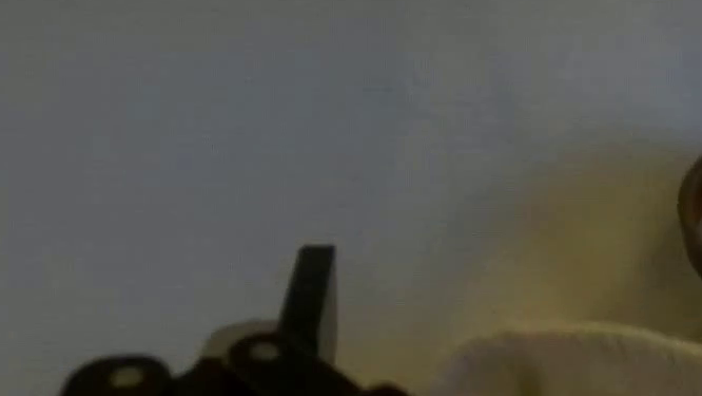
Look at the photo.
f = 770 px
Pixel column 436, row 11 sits 0.29 m from the camera.
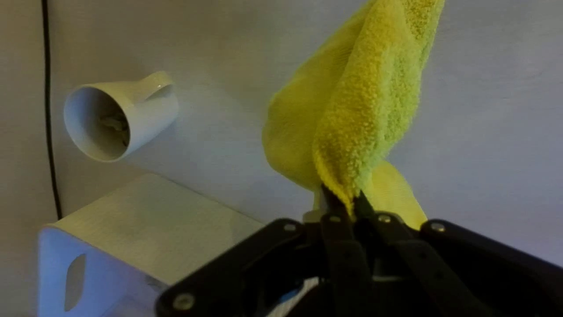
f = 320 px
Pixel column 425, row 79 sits 0.34 m from the camera.
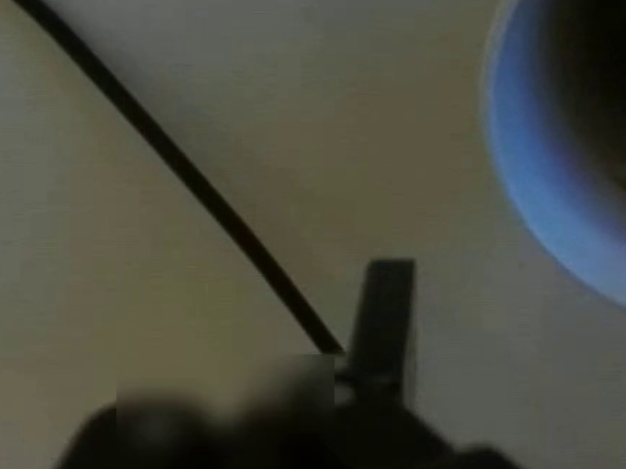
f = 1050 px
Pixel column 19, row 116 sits 0.36 m from the camera.
